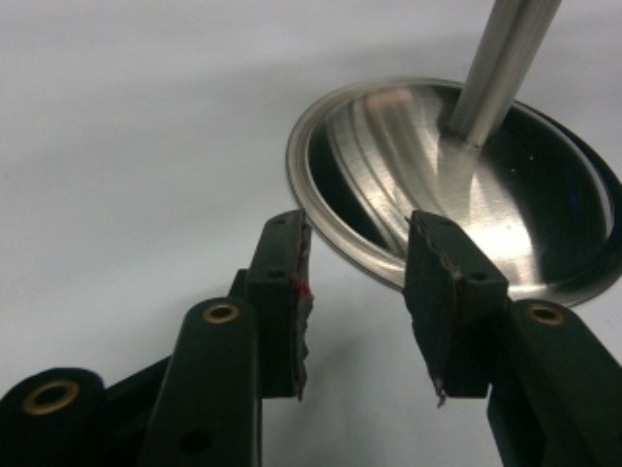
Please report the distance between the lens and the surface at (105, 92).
~20.5 cm
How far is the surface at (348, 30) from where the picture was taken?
~27.3 cm
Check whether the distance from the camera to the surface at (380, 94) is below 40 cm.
yes
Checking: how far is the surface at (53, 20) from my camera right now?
~25.0 cm
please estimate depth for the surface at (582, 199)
~17.1 cm
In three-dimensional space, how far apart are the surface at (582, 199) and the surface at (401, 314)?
~10.0 cm
